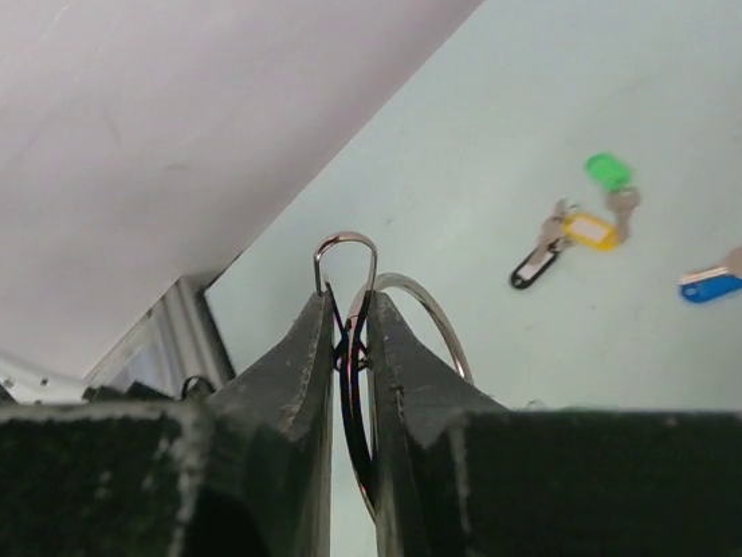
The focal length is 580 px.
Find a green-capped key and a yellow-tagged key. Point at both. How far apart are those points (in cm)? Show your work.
Green-capped key: pixel (608, 171), depth ≈ 48.3 cm
Yellow-tagged key: pixel (585, 227), depth ≈ 46.5 cm
Gap across the image ≈ 5.4 cm
Depth gap = 48.3 - 46.5 = 1.8 cm
Distance = √(gap across the image² + depth gap²) = √(5.4² + 1.8²) = 5.7 cm
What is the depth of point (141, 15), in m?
0.650
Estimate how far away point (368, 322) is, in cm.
11.9
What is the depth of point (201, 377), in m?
0.648
